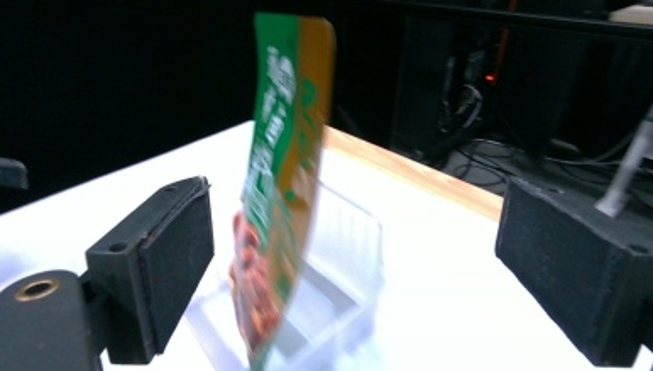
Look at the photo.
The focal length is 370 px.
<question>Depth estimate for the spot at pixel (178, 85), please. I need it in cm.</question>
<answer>about 120.8 centimetres</answer>
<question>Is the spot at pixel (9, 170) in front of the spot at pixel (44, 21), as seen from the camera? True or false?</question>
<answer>true</answer>
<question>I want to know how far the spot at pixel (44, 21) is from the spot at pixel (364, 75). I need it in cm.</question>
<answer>about 106.3 centimetres</answer>
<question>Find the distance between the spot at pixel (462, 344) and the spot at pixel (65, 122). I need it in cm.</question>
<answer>about 117.8 centimetres</answer>
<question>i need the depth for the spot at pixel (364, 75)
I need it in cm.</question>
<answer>about 152.2 centimetres</answer>
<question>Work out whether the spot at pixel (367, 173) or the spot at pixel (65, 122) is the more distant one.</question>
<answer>the spot at pixel (65, 122)</answer>
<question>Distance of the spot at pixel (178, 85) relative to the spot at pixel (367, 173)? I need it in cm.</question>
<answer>about 95.6 centimetres</answer>
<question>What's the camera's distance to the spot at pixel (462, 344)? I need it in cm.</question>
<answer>about 28.2 centimetres</answer>
